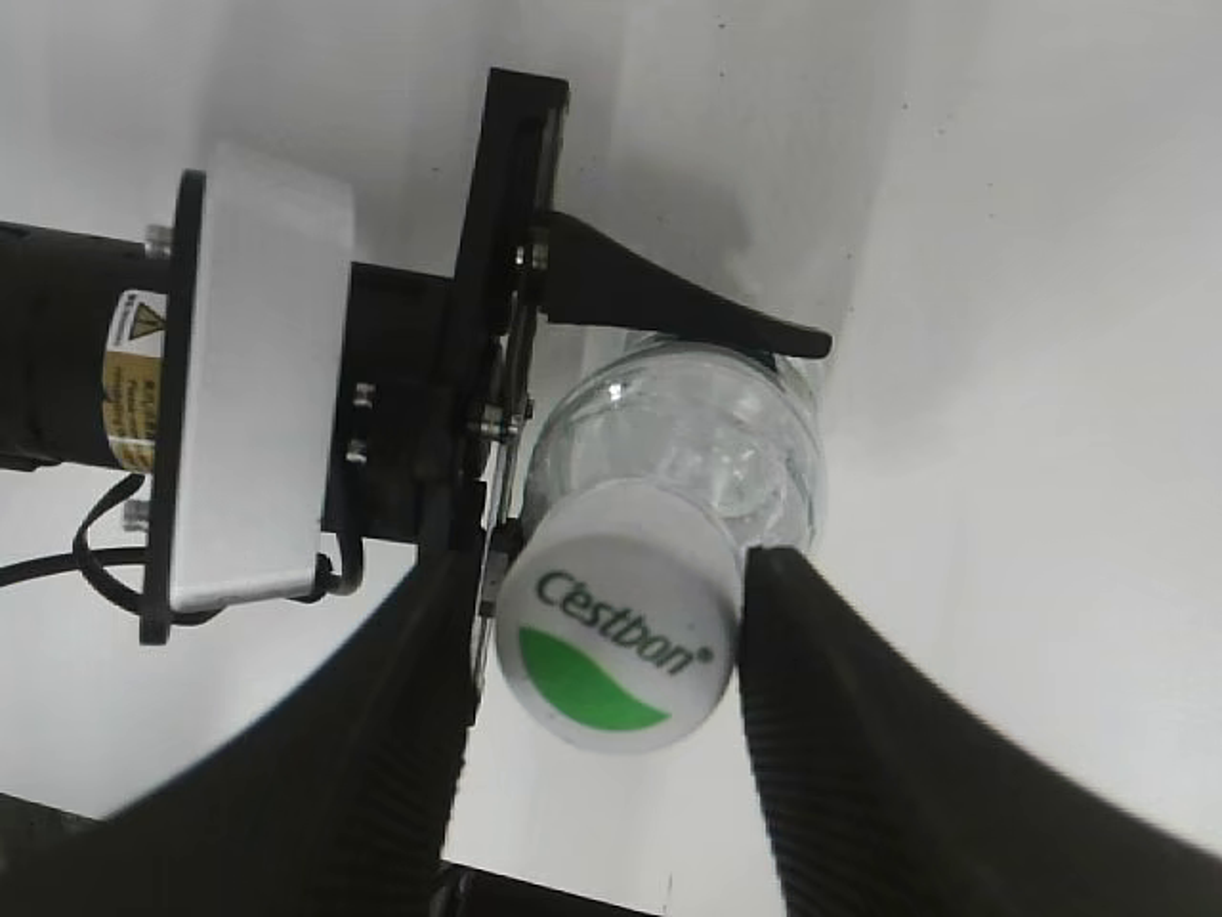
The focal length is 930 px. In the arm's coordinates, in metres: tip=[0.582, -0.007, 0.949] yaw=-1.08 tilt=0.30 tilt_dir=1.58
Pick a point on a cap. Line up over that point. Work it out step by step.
Cap: pixel (615, 642)
Spot straight below the gripper: (606, 619)
Gap right in the image ≈ 0.003 m
Gap up in the image ≈ 0.002 m
Image right, in the arm's axes = (cos(yaw), sin(yaw)) = (cos(-1.08), sin(-1.08)) = (0.471, -0.882)
Image up, in the arm's axes = (-sin(yaw), cos(yaw)) = (0.882, 0.471)
Move = gap right · image right + gap up · image up = 0.003 · (0.471, -0.882) + 0.002 · (0.882, 0.471) = (0.003, -0.002) m
Target = tip + move = (0.582, -0.007) + (0.003, -0.002) = (0.585, -0.009) m
Length of the move = √(0.003² + (-0.002)²) = 0.004 m
Lined up before moving (within 0.02 m)? 0.004 < 0.02, so yes
